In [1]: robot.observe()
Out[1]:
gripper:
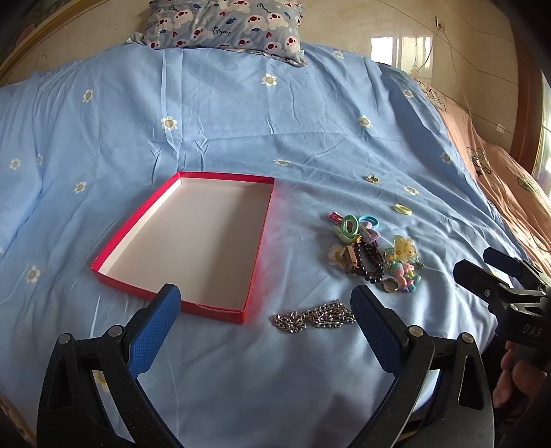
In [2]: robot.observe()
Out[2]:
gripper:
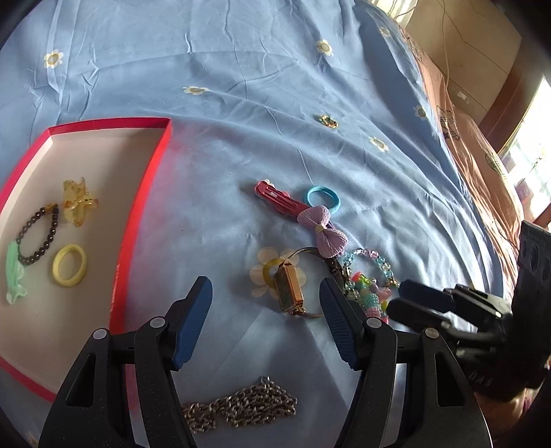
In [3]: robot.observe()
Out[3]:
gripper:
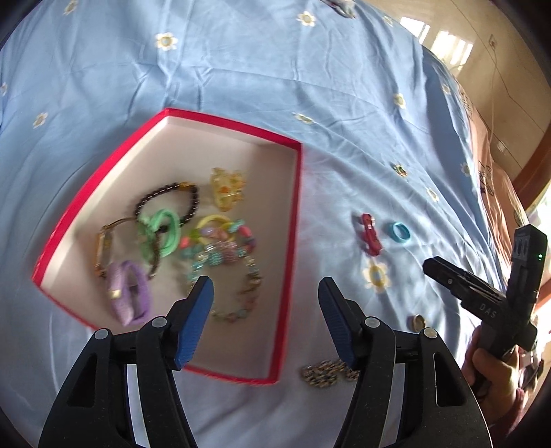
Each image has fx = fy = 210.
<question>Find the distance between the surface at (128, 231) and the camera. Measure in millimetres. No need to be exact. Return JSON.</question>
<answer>{"answer_mm": 167}</answer>
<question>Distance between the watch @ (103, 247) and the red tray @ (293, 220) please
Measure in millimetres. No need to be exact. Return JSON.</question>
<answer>{"answer_mm": 177}</answer>
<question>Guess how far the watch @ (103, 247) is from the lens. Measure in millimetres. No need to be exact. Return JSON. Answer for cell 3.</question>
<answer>{"answer_mm": 141}</answer>
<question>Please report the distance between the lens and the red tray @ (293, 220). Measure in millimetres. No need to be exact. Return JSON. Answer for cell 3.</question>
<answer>{"answer_mm": 204}</answer>
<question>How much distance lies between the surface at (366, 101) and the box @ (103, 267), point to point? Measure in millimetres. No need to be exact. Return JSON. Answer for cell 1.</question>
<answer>{"answer_mm": 824}</answer>
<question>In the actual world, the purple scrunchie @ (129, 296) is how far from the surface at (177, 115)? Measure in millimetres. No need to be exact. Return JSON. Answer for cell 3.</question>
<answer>{"answer_mm": 256}</answer>
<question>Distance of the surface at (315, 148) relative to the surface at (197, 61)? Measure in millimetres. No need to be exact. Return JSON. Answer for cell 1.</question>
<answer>{"answer_mm": 439}</answer>
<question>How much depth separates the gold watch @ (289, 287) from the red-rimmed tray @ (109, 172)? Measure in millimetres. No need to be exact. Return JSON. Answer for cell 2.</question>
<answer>{"answer_mm": 31}</answer>
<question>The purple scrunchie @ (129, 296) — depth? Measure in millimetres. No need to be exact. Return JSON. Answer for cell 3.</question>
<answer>{"answer_mm": 126}</answer>
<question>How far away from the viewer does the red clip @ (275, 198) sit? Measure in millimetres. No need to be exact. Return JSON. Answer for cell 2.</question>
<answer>{"answer_mm": 194}</answer>
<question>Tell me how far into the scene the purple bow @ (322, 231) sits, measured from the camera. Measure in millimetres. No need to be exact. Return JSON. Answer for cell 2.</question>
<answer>{"answer_mm": 169}</answer>
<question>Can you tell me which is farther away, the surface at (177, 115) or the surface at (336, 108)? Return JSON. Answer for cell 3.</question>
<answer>{"answer": "surface at (336, 108)"}</answer>
